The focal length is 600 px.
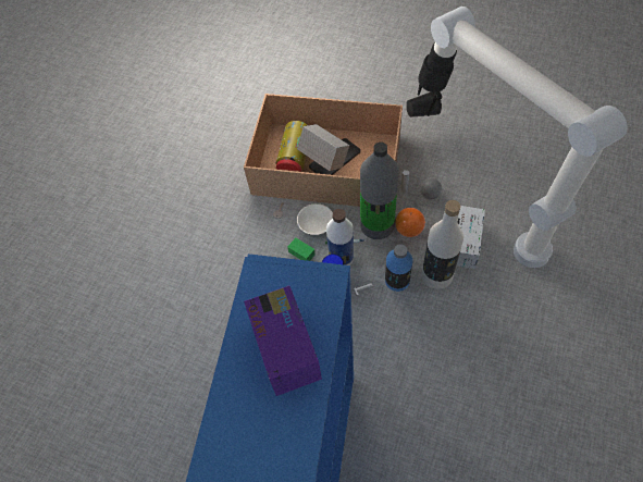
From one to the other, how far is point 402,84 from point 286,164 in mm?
487

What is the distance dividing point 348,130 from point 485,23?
2.059 feet

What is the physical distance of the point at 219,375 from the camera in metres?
0.83

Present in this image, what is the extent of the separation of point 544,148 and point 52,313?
1.37 meters

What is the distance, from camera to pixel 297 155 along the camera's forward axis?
5.263ft

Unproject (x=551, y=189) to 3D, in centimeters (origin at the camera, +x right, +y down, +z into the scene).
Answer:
(48.4, -10.8, 126.0)

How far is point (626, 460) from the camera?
1.23m

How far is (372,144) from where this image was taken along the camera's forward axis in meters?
1.70

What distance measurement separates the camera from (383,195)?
1.37m

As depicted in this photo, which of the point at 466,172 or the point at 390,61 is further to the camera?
the point at 390,61

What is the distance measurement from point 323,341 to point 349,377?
50.3 cm

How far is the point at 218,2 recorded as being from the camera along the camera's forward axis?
2.06 meters

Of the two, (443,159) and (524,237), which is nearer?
(524,237)

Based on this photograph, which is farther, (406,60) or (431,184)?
(406,60)

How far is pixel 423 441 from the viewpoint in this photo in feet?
4.17

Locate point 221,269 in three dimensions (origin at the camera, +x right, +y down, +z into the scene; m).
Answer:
(-0.254, 0.072, 1.518)

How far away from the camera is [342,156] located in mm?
1559

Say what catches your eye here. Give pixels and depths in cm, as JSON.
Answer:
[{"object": "block", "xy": [322, 147], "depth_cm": 155.0}, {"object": "bottle", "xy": [379, 193], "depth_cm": 136.3}, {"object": "ball", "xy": [431, 188], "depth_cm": 154.6}]
